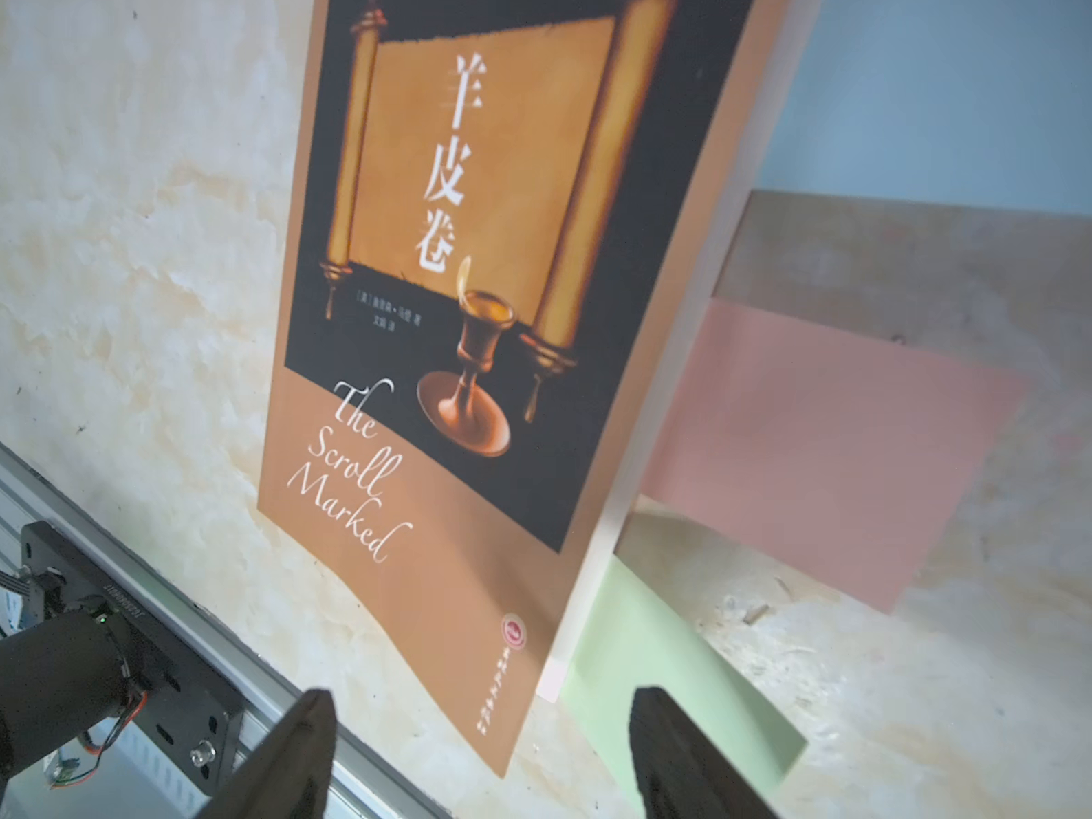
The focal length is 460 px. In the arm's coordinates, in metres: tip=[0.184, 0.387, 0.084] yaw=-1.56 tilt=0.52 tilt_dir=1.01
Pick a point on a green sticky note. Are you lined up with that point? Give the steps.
Green sticky note: pixel (619, 637)
Going straight down, the gripper lands at: (563, 592)
Offset right in the picture: about 0.014 m
Offset up in the picture: about -0.019 m
Picture right, in the arm's axes = (cos(yaw), sin(yaw)) = (cos(-1.56), sin(-1.56)) = (0.011, -1.000)
Picture up, in the arm's axes = (-sin(yaw), cos(yaw)) = (1.000, 0.011)
Move = offset right * picture right + offset up * picture up = 0.014 * (0.011, -1.000) + (-0.019) * (1.000, 0.011) = (-0.019, -0.014) m
New position = tip + move = (0.184, 0.387) + (-0.019, -0.014) = (0.165, 0.373) m
Distance to move = sqrt((-0.019)^2 + (-0.014)^2) = 0.024 m
Lined up (within 0.02 m)? 0.024 >= 0.02, so no
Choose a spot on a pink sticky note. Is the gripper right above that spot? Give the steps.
Pink sticky note: pixel (825, 442)
Going straight down, the gripper lands at: (563, 592)
Offset right in the picture: about 0.060 m
Offset up in the picture: about 0.041 m
Picture right, in the arm's axes = (cos(yaw), sin(yaw)) = (cos(-1.56), sin(-1.56)) = (0.011, -1.000)
Picture up, in the arm's axes = (-sin(yaw), cos(yaw)) = (1.000, 0.011)
Move = offset right * picture right + offset up * picture up = 0.060 * (0.011, -1.000) + 0.041 * (1.000, 0.011) = (0.042, -0.060) m
New position = tip + move = (0.184, 0.387) + (0.042, -0.060) = (0.226, 0.327) m
Distance to move = sqrt(0.042^2 + (-0.060)^2) = 0.073 m
Lined up (within 0.02 m)? 0.073 >= 0.02, so no
